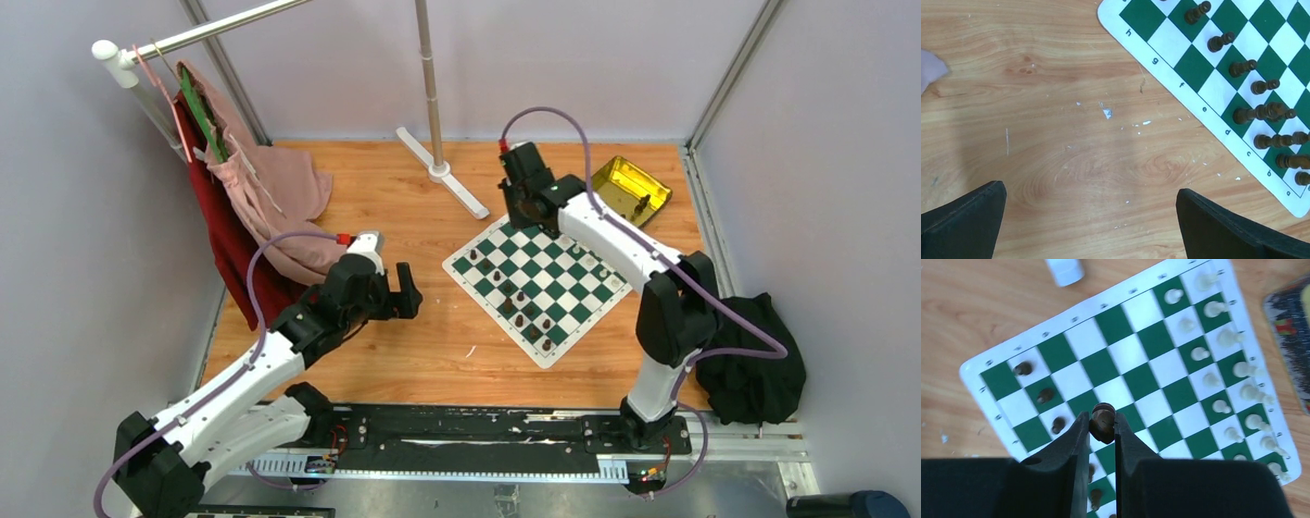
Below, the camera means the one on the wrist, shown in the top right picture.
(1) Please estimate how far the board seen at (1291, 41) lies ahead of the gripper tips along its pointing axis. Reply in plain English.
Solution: The along-axis distance from the fingertips to the board seen at (1291, 41) works out to 251 millimetres.
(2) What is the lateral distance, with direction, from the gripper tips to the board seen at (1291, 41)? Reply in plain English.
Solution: Taken left-right from the claw, the board seen at (1291, 41) is located 234 millimetres right.
